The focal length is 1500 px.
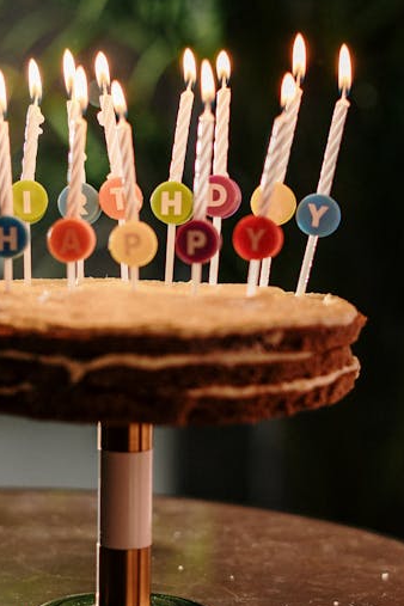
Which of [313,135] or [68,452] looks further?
[68,452]

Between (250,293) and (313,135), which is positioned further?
(313,135)

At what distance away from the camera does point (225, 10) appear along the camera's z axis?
2121 mm

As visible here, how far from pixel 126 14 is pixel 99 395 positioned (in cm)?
149

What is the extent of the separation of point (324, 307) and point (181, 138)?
0.19m

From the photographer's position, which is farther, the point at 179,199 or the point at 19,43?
the point at 19,43

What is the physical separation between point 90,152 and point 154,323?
110 cm

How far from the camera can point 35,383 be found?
889mm

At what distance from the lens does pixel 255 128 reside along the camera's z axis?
6.79 ft

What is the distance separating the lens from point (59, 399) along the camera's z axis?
2.90 ft

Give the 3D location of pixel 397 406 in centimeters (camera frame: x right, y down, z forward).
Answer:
(28, 15, 219)

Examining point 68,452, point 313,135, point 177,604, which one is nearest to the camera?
point 177,604

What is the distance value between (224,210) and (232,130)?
1.08m

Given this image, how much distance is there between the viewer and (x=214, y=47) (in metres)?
2.16

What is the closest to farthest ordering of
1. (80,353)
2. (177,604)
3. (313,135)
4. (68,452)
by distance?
(80,353), (177,604), (313,135), (68,452)

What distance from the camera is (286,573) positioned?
3.74 feet

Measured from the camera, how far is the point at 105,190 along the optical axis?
112cm

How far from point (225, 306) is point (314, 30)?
118 cm

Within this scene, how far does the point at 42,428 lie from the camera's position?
15.8ft

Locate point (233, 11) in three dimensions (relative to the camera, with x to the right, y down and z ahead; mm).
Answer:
(44, -409, 2113)

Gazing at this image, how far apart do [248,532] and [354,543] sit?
0.09 meters

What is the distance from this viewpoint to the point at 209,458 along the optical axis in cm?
287

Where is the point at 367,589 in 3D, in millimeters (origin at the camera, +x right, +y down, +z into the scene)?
(121, 210, 1098)
